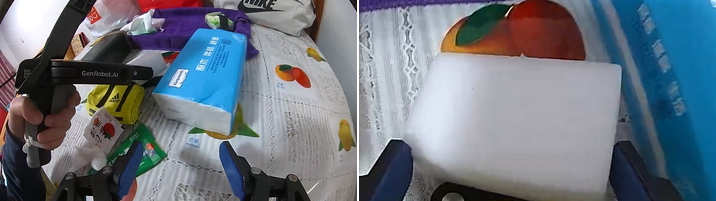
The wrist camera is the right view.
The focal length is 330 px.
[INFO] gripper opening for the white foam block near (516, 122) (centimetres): 5
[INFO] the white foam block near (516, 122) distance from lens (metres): 0.11
